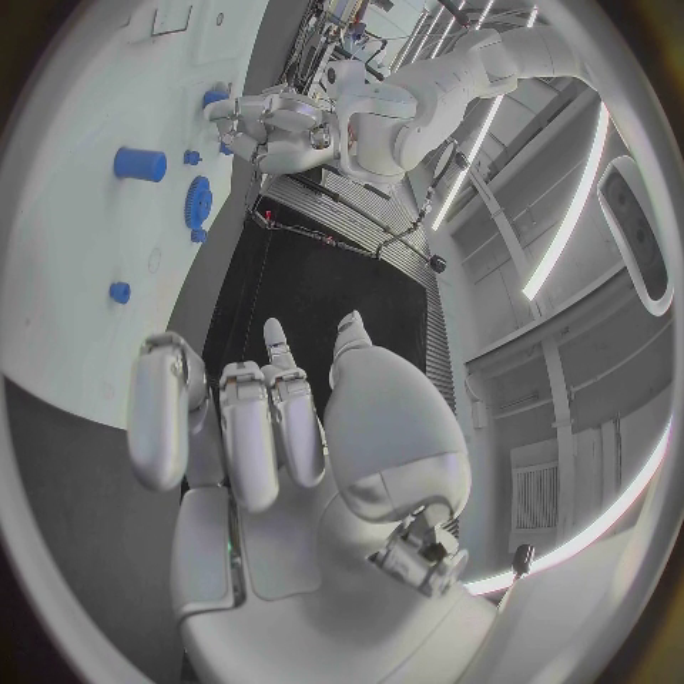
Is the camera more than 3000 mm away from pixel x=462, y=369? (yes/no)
No.
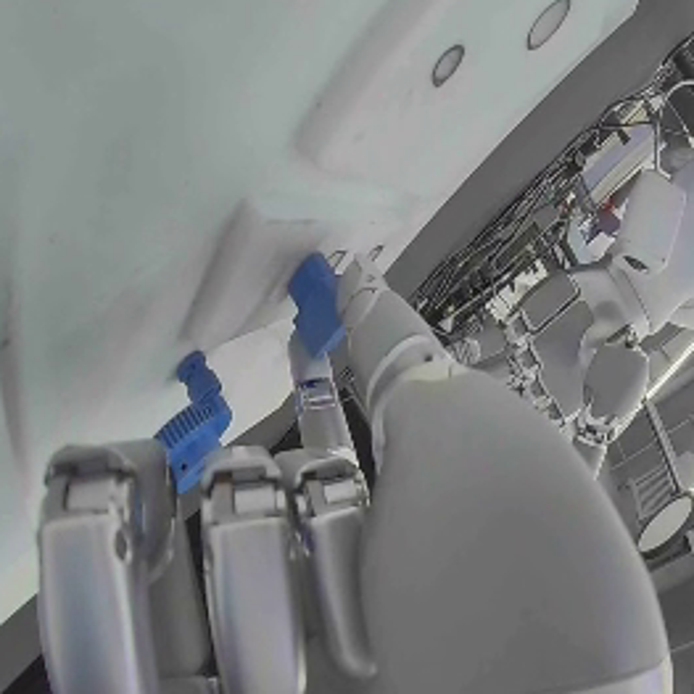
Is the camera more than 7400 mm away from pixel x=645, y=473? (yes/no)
No.
